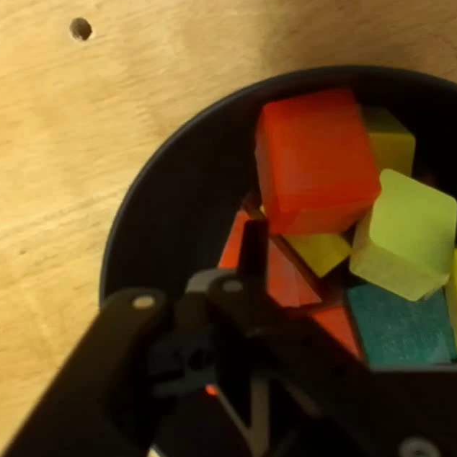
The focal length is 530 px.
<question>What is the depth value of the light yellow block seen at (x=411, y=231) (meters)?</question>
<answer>Roughly 0.174 m.</answer>
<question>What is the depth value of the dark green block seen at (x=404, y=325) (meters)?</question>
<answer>Roughly 0.208 m.</answer>
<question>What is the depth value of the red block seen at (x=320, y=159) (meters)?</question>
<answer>Roughly 0.169 m.</answer>
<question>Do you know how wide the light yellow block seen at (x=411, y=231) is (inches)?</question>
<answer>Looks like 1.3 in.</answer>
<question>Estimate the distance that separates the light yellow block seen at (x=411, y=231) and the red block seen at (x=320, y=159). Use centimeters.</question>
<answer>Estimated: 3.8 cm.</answer>
